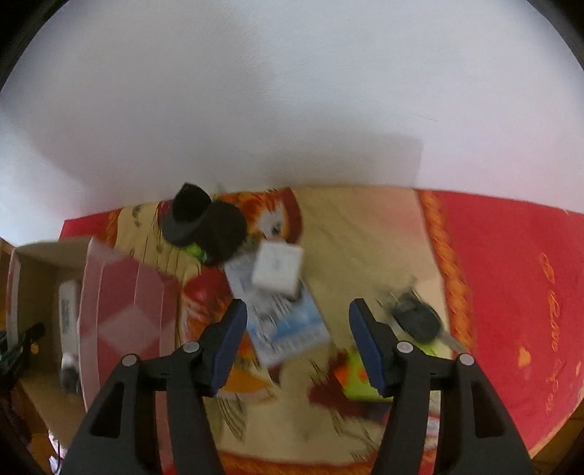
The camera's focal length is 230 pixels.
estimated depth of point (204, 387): 61 millimetres
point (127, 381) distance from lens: 50 millimetres
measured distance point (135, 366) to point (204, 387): 28 millimetres
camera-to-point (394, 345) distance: 76 millimetres
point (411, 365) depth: 64 millimetres
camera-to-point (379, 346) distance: 76 millimetres
